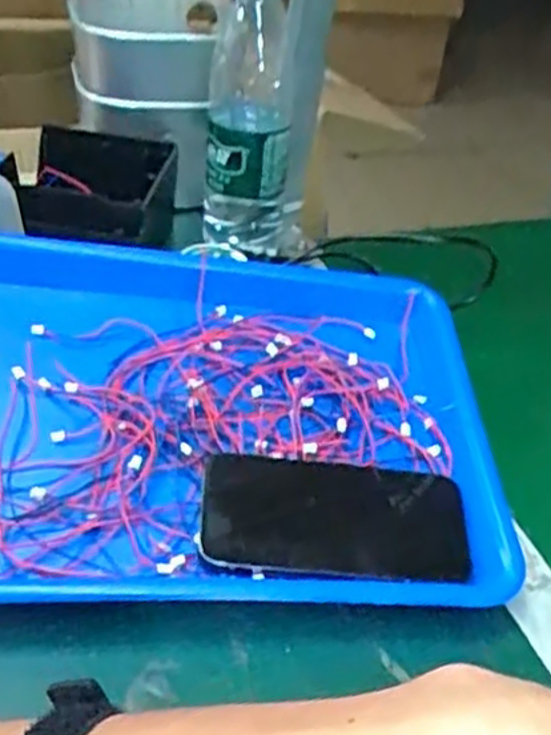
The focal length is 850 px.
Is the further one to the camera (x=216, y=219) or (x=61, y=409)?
(x=216, y=219)

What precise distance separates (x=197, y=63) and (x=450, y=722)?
595 millimetres

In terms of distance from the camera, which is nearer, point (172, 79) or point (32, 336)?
point (32, 336)

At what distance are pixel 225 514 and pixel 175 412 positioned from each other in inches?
3.01

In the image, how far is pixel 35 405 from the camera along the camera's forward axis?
495 millimetres

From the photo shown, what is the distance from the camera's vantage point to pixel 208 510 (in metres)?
0.457

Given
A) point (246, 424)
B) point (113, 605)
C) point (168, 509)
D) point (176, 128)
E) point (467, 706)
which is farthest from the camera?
point (176, 128)

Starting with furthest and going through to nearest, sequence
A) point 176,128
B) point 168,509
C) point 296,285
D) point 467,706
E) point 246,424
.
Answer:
point 176,128, point 296,285, point 246,424, point 168,509, point 467,706

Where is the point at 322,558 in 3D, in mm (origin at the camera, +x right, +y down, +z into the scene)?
(24, 97, 432)

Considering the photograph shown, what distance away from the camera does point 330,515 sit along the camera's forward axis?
0.444 m

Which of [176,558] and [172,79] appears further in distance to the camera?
[172,79]

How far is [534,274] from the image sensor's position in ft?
3.131

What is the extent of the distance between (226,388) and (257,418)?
0.091 ft

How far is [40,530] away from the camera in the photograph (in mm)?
436

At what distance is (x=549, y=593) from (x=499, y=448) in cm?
62.6

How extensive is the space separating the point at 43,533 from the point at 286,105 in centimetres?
37.4

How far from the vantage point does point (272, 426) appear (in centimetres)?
50.3

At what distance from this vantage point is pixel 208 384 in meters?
0.515

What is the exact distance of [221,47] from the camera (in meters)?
0.641

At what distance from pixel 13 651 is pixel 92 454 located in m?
0.115

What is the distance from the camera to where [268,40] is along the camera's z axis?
0.625 meters

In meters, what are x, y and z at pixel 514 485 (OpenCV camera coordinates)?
(0.301, 0.149, 1.069)

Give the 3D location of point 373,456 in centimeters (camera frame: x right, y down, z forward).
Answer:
(5.8, 5.3, 50.7)
